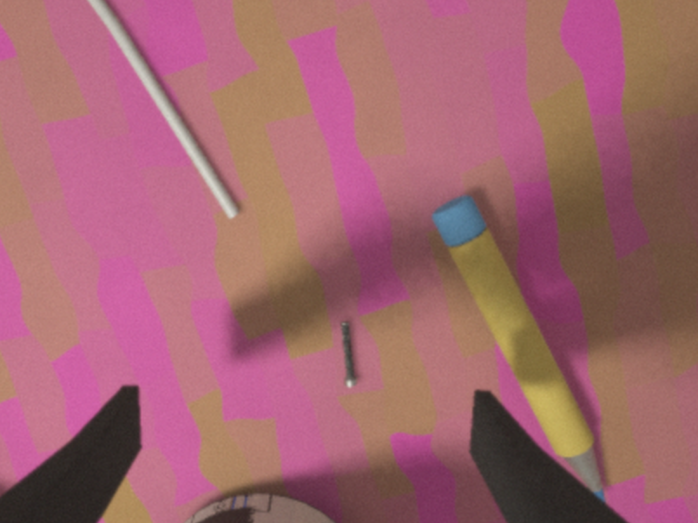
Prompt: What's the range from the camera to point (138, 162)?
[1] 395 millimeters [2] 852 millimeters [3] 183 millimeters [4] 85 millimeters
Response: 3

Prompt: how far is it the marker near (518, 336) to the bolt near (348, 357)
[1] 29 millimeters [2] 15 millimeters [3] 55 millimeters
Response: 3

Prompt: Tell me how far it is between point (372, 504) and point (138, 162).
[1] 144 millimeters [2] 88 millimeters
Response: 1

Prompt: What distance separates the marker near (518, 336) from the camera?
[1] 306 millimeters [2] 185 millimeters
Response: 2

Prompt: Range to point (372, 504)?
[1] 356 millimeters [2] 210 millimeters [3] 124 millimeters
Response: 2

